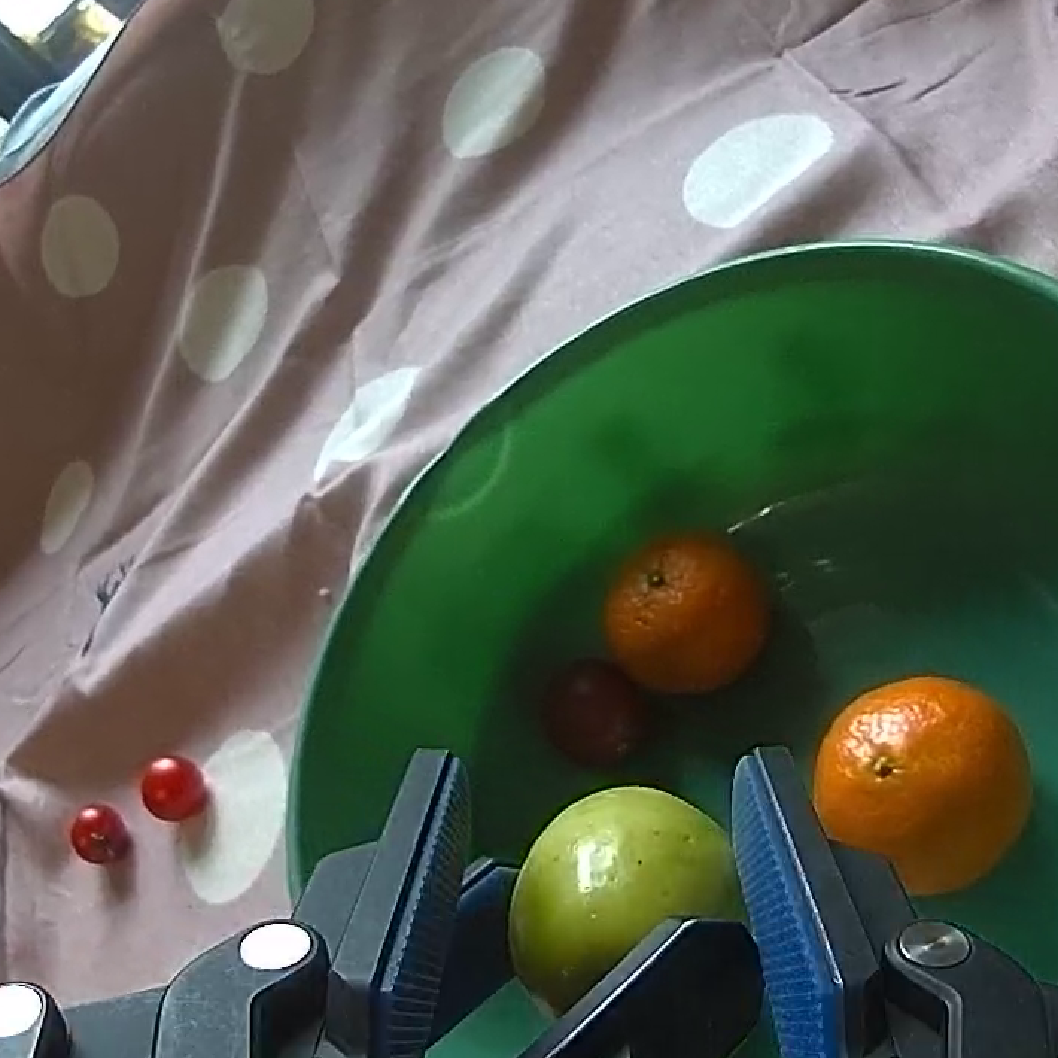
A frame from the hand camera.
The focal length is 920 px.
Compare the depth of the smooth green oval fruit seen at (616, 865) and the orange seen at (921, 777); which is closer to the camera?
smooth green oval fruit

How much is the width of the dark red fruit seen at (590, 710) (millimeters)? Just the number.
29

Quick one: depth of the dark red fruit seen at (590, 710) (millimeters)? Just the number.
237

